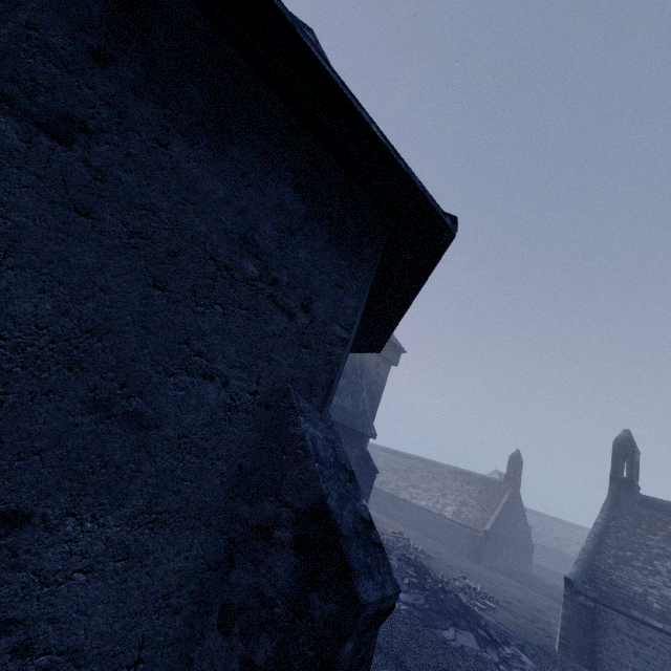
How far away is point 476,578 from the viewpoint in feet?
86.7

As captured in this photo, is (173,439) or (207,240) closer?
(173,439)

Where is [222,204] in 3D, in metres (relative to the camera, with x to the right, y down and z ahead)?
(-0.86, -0.99, 2.55)

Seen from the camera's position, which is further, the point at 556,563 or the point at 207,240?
the point at 556,563

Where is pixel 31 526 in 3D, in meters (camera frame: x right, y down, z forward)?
(-1.63, 1.03, 1.80)

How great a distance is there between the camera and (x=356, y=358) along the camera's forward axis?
2873cm

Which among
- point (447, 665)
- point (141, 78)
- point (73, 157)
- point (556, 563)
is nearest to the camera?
point (73, 157)

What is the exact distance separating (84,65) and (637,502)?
30338 mm

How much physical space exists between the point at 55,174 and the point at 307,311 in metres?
1.89

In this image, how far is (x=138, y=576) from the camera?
2.11 metres

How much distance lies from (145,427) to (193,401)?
1.08 ft

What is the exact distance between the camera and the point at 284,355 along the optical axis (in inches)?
112

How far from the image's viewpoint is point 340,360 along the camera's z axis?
326 cm

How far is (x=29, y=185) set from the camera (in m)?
1.84

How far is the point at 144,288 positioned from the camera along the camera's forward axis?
7.18 feet

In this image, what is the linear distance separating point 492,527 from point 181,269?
42.6 metres

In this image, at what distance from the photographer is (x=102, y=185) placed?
6.75 feet

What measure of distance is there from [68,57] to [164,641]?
3671 millimetres

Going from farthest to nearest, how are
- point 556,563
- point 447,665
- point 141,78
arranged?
1. point 556,563
2. point 447,665
3. point 141,78

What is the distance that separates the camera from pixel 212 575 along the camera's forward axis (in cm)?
241

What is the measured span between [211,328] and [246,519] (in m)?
1.43

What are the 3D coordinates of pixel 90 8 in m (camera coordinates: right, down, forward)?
(-1.50, -2.00, 2.05)

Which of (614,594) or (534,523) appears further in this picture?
(534,523)
